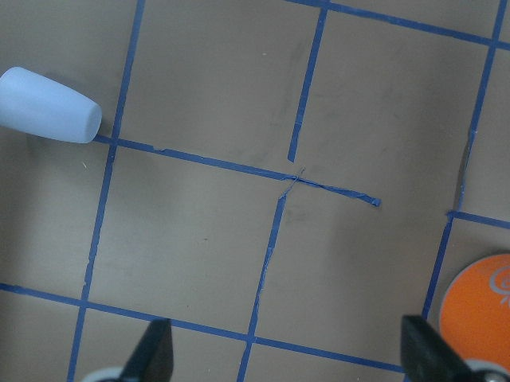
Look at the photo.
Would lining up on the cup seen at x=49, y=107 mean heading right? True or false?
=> False
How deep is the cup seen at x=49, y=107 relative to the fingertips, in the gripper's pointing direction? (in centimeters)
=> 29.2cm
